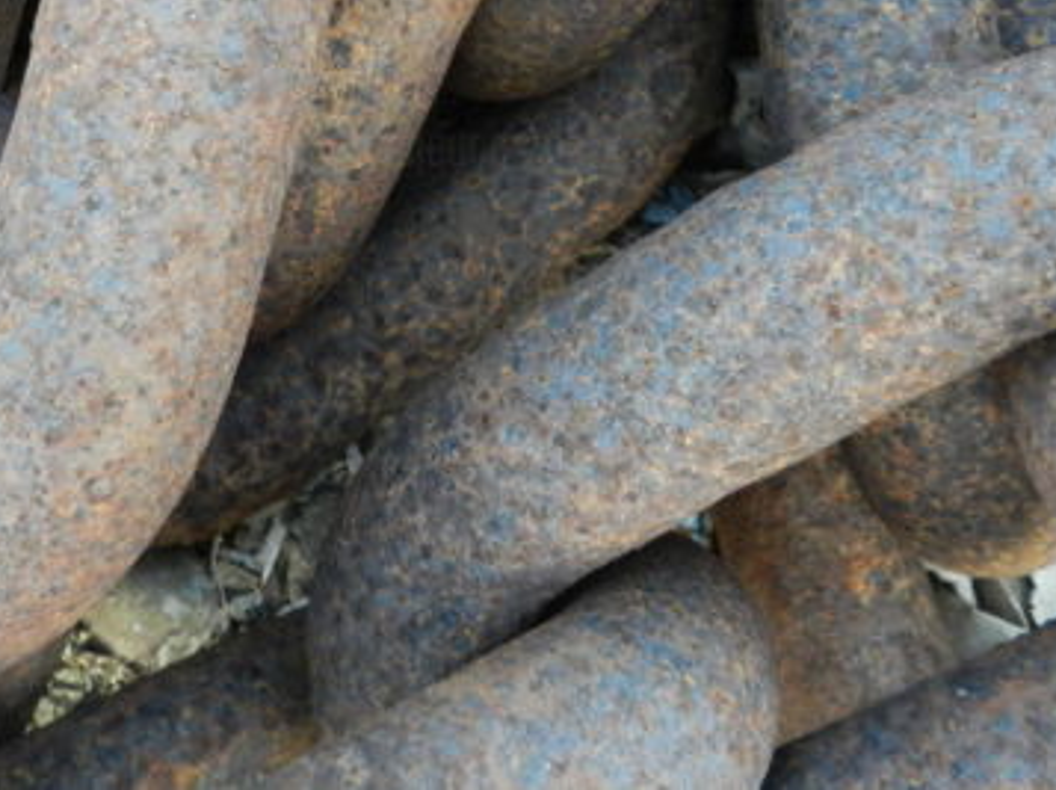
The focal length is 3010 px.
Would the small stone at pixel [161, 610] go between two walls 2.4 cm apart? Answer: no
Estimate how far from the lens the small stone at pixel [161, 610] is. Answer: about 101.7 cm
